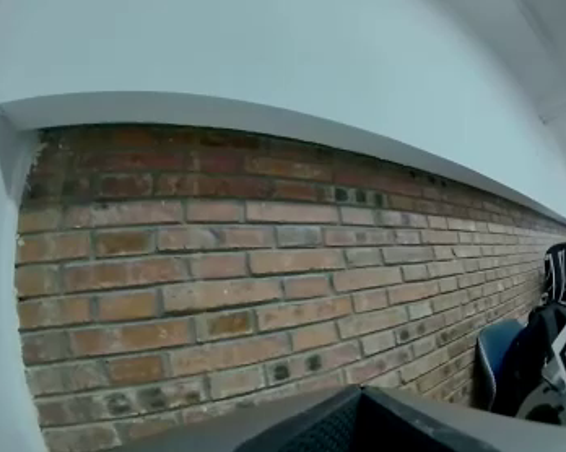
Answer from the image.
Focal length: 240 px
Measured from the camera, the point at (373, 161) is 739 mm away.
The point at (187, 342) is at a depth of 441 mm.
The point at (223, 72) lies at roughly 465 mm from the camera.
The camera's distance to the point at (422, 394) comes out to 539 mm.
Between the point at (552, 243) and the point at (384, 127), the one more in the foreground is the point at (384, 127).
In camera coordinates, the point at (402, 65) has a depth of 711 mm.
